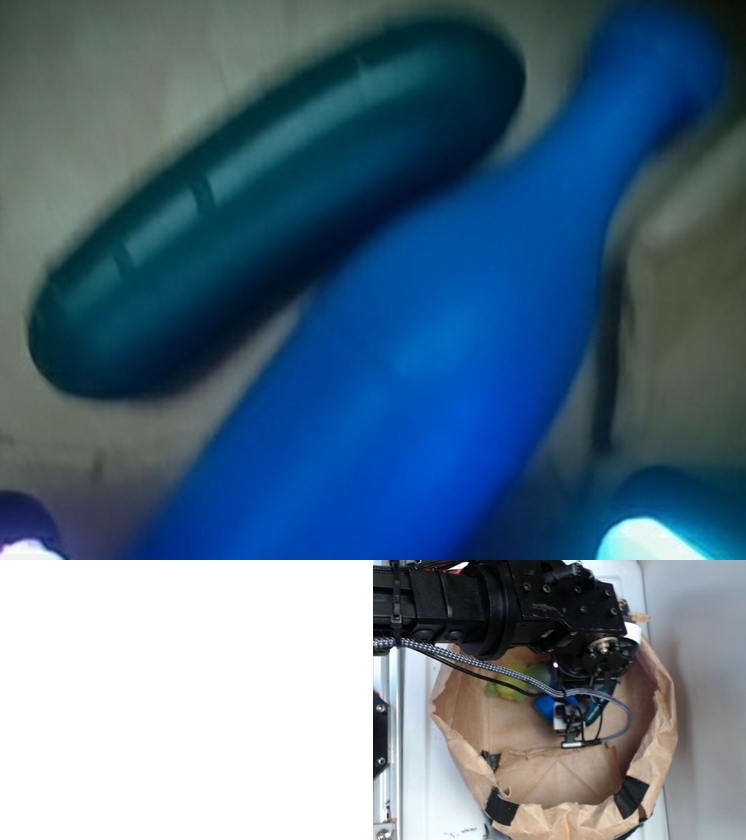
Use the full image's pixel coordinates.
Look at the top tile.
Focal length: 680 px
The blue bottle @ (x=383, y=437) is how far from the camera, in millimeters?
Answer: 74mm
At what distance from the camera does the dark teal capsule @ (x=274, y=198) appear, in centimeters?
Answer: 8.1cm
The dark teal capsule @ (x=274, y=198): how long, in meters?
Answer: 0.071m
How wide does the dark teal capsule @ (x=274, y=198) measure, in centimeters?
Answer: 2.2cm
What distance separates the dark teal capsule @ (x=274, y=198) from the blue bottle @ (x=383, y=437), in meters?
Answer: 0.030m
